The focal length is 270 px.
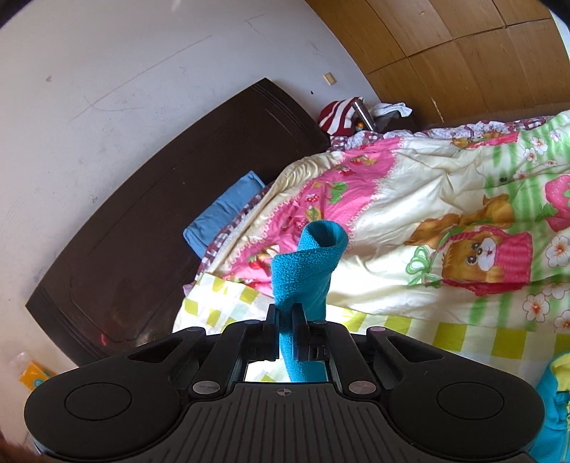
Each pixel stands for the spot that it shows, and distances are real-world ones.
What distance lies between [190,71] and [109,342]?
47.90 inches

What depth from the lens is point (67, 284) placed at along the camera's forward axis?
0.691 m

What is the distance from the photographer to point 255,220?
86.5cm

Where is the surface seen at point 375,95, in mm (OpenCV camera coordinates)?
(698, -1193, 1789)

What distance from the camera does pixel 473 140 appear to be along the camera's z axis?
63.5 cm

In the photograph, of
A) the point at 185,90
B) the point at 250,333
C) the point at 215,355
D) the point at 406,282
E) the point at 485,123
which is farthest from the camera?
the point at 185,90

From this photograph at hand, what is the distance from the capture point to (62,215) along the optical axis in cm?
74.2

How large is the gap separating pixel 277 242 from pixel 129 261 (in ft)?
1.756

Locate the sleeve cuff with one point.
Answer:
(310, 263)

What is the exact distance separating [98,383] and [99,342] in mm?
974

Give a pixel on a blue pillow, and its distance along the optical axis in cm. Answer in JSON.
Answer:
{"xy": [224, 210], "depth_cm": 91.9}

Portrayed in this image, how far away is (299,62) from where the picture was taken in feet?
4.475

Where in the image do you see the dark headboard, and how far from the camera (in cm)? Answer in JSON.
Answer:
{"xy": [149, 228], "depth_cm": 86.2}

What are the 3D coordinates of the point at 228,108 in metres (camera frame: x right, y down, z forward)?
(-0.264, -0.614, 1.063)

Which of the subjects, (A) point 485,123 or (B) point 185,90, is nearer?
(A) point 485,123

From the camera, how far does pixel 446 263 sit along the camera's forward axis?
432 millimetres

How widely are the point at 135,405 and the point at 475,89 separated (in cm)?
205.8

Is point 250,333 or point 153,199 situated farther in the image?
point 153,199

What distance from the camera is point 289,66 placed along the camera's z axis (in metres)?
1.320

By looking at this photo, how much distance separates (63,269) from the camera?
691 mm
